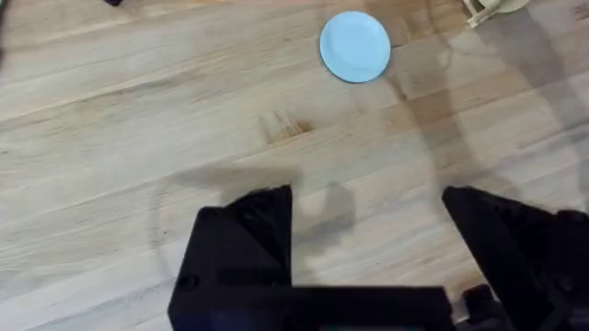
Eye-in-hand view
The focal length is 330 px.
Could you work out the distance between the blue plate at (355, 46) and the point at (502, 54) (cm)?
26.4
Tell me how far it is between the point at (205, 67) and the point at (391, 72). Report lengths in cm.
29.2
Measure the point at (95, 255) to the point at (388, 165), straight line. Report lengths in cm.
44.4
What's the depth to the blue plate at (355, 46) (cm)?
53.0
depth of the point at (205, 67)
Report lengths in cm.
49.7
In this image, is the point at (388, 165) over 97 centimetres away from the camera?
No.
